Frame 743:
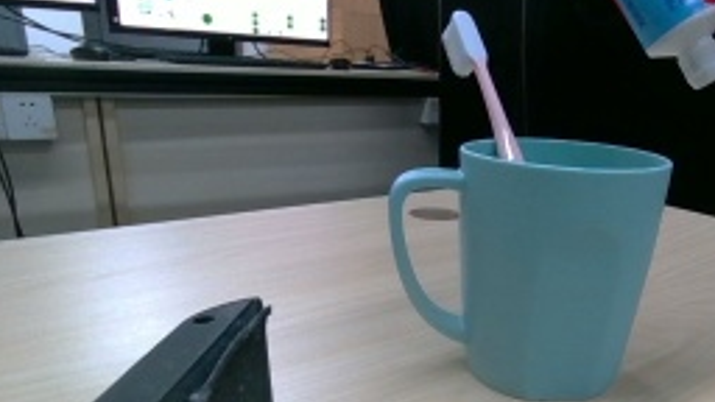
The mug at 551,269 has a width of 4.2 inches.
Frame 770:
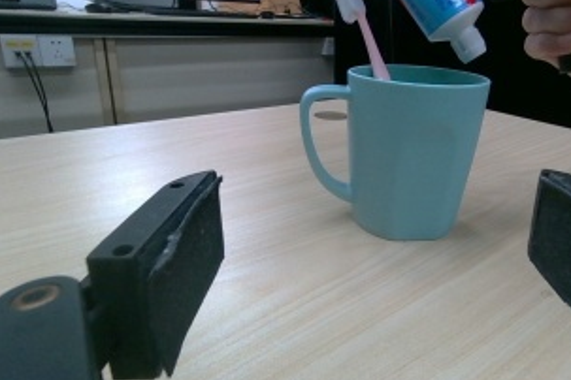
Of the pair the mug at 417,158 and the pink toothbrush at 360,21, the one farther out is the pink toothbrush.
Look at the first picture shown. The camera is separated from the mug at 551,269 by 9.2 inches.
